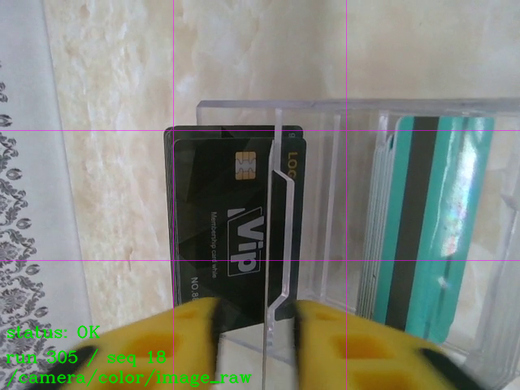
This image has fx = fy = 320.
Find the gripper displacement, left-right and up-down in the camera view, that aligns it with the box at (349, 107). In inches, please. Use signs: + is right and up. 1.7, 1.7
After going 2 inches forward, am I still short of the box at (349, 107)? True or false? true
